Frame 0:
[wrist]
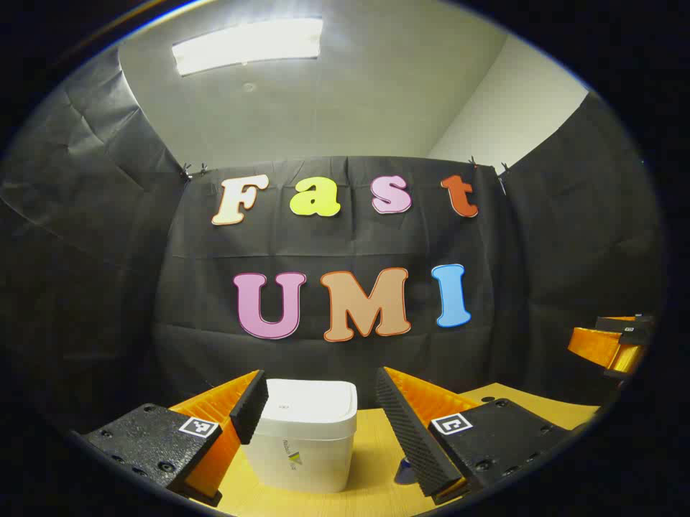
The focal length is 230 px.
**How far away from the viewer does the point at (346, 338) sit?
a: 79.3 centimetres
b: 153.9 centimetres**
a

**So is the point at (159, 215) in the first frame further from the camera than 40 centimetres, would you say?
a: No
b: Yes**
b

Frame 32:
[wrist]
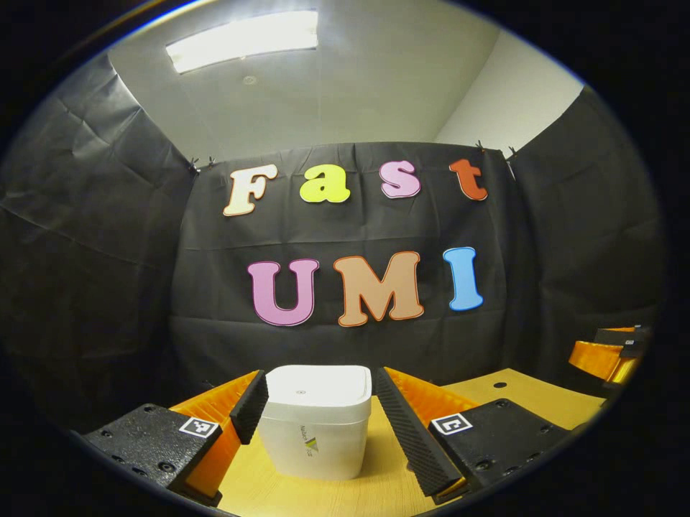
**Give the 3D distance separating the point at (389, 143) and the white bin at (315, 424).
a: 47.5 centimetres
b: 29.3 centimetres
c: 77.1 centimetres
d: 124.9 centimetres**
d

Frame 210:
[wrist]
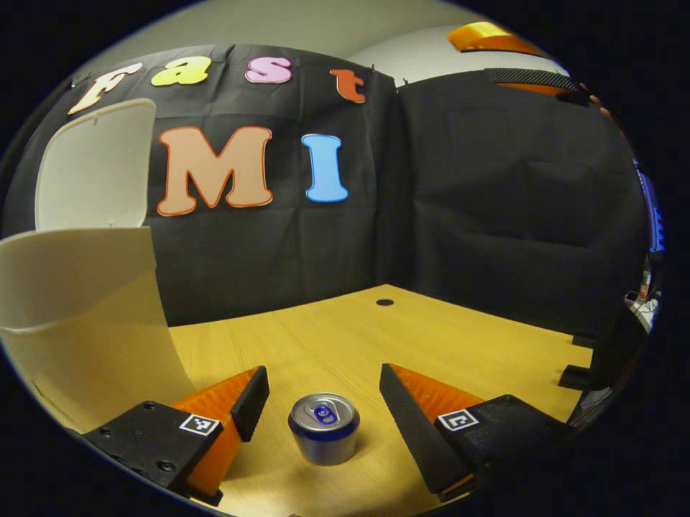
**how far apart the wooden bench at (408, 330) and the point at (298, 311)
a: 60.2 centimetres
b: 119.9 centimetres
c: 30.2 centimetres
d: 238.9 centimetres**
c

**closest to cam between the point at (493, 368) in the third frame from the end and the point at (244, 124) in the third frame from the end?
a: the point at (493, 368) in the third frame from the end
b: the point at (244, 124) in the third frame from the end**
a

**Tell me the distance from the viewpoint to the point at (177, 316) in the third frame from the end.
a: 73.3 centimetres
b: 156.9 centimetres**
a

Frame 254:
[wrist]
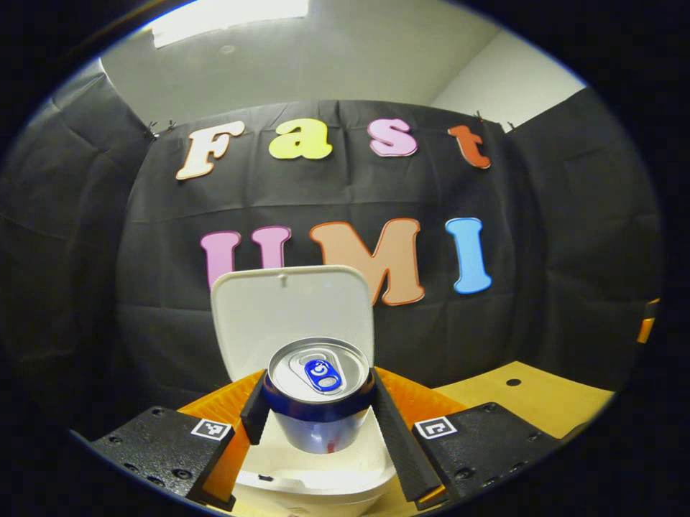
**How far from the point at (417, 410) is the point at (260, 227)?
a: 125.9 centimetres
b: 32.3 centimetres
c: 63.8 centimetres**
c

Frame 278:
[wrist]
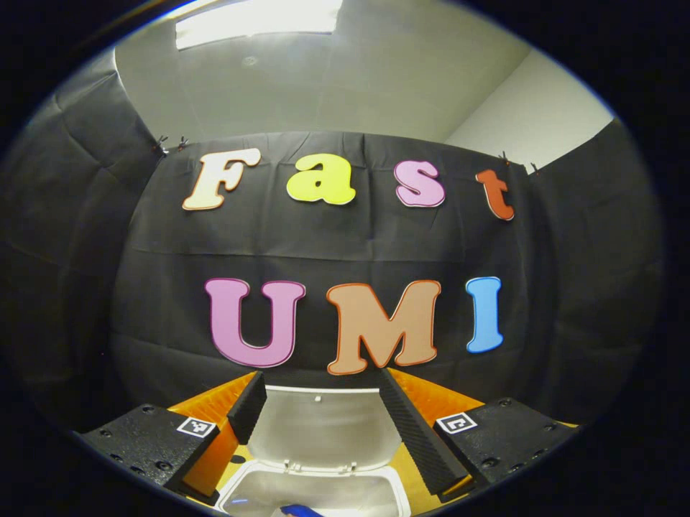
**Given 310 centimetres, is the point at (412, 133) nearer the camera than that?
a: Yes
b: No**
a

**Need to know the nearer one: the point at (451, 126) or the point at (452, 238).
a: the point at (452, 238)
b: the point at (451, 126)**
a

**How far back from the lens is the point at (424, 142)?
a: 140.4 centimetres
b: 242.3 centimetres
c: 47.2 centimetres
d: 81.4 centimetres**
d

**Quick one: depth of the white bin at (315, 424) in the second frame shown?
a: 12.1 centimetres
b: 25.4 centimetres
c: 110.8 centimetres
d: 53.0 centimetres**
b

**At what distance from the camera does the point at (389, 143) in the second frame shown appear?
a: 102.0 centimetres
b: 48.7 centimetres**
a

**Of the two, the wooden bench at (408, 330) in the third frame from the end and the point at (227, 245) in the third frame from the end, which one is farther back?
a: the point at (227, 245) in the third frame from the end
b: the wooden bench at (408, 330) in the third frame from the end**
a

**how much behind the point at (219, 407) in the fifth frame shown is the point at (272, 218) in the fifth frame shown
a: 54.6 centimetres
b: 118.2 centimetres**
a

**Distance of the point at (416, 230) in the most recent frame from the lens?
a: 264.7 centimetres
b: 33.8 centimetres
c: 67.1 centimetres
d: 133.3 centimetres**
c

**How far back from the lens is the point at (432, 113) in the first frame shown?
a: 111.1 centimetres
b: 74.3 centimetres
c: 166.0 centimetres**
c

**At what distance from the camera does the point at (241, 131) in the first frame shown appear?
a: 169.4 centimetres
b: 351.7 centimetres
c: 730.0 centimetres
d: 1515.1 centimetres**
a

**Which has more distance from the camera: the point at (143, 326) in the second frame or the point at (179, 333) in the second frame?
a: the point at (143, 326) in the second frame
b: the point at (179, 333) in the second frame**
b

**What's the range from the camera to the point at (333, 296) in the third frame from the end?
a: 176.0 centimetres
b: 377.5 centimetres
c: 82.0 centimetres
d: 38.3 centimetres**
c

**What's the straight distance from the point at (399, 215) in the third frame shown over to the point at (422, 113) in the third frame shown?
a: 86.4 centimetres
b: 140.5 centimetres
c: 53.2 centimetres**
c

